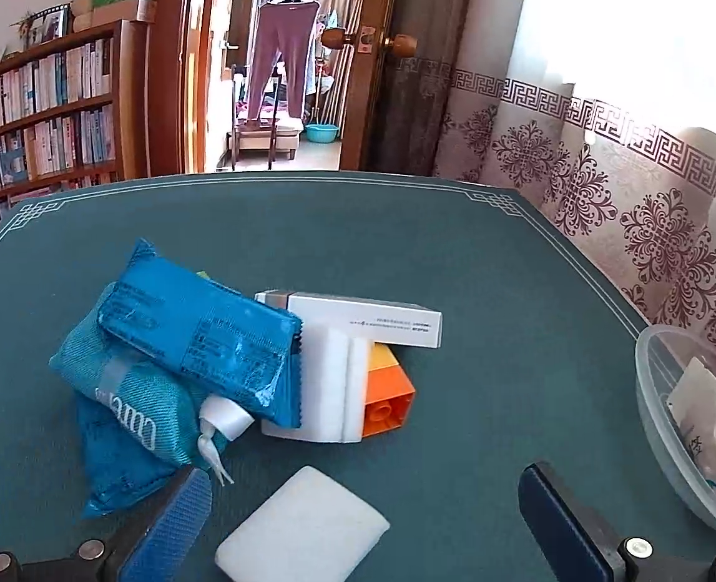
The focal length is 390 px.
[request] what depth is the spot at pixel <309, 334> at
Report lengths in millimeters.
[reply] Around 169 mm.
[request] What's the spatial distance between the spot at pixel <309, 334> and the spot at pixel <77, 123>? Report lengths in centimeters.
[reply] About 143.3 cm apart.
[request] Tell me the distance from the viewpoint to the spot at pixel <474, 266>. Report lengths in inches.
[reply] About 14.0 in.
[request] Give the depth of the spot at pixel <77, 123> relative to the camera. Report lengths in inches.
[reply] Close to 39.4 in.
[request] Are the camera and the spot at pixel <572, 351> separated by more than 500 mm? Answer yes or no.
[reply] no
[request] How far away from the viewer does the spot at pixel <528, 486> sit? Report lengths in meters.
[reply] It's about 0.092 m away.
